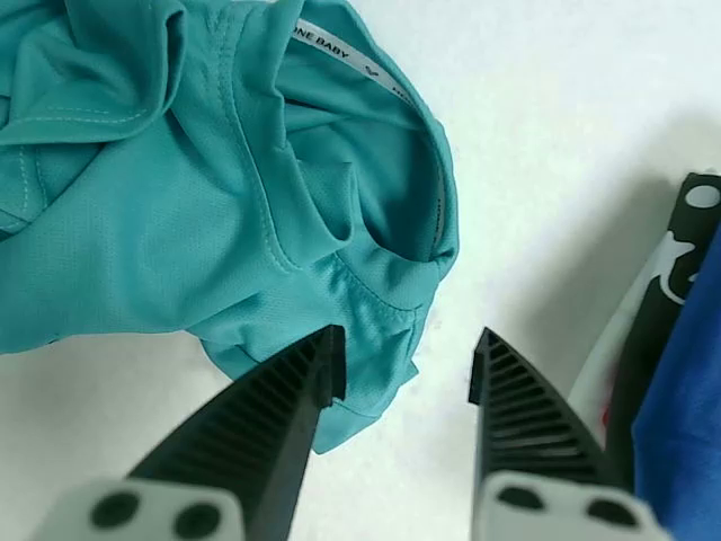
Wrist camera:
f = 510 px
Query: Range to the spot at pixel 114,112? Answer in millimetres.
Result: Looks like 182 millimetres.
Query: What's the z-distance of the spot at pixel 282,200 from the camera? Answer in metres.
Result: Depth: 0.194 metres.
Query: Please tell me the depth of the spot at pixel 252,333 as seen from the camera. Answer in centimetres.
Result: About 21.3 centimetres.
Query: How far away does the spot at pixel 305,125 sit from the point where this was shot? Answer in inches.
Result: I'd say 8.2 inches.
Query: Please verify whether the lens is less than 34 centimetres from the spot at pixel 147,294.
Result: yes
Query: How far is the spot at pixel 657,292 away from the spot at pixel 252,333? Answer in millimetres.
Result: I'd say 160 millimetres.
